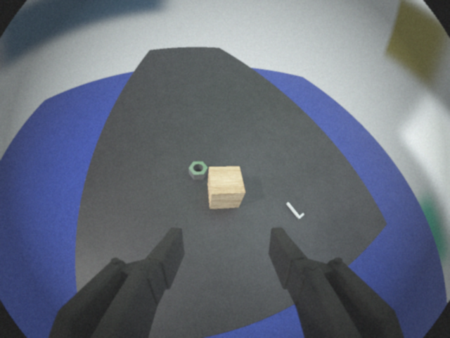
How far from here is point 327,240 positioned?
254mm

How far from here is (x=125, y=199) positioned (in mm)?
259

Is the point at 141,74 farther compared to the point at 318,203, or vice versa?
the point at 141,74

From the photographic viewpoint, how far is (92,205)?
0.235 meters

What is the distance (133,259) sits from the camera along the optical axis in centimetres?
19.7

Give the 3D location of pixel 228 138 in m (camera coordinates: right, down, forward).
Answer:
(0.010, -0.077, 0.402)

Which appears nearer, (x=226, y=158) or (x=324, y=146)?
(x=226, y=158)

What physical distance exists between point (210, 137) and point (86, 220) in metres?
0.338

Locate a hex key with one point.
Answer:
(294,212)

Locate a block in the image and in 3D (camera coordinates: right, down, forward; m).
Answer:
(225, 187), at (0.001, 0.028, 0.246)

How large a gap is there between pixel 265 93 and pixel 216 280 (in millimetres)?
685

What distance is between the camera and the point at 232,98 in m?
0.556

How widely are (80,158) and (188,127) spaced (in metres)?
1.887

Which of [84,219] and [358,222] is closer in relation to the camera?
[84,219]

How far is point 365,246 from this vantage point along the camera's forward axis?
0.796ft

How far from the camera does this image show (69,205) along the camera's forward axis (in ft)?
3.342

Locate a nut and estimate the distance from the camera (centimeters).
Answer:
(196, 167), 32.1 centimeters

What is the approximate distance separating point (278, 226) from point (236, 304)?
15.2cm

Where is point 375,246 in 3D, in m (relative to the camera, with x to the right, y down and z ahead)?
(1.711, 0.885, 1.118)

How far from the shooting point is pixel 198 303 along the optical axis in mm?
173
